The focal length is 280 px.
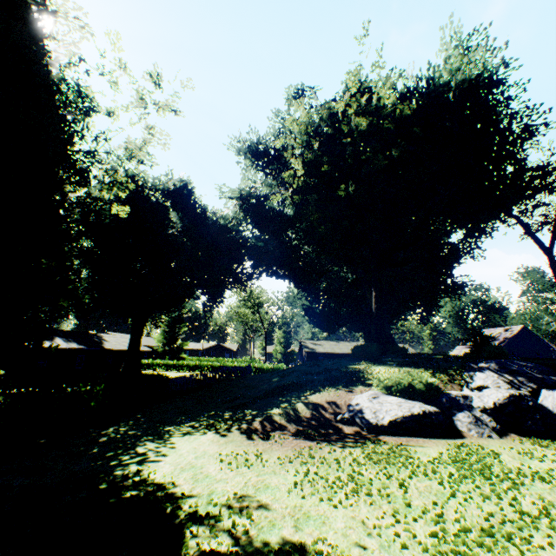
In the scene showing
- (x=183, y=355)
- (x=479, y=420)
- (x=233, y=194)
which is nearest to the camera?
(x=479, y=420)

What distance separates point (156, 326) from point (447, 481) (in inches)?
1634

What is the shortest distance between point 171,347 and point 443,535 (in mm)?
70369

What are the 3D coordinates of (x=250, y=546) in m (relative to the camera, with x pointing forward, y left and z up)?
(4.34, 0.43, -4.18)

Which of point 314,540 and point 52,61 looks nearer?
point 314,540

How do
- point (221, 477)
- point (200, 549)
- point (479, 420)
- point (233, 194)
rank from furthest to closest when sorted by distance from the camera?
1. point (233, 194)
2. point (479, 420)
3. point (221, 477)
4. point (200, 549)

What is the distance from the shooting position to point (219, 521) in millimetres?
4992

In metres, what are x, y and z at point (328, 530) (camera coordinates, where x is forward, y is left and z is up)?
(4.83, -0.88, -4.38)

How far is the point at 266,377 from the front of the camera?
79.6 ft

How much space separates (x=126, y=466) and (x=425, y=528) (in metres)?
7.68

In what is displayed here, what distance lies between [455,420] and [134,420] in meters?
15.8

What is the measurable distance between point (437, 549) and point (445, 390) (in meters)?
10.4

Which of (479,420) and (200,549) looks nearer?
(200,549)

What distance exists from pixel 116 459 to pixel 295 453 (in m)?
5.68

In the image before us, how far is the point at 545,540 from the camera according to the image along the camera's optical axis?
4.78 m

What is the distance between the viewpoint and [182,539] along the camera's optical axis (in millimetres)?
4586

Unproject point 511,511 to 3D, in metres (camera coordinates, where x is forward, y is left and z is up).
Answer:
(5.69, -4.78, -4.78)

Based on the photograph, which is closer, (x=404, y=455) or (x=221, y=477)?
(x=221, y=477)

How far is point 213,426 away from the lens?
11.3 meters

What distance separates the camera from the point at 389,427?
11133 mm

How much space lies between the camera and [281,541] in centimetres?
447

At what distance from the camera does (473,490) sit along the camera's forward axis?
6.52 metres

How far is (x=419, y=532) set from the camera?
4.88m
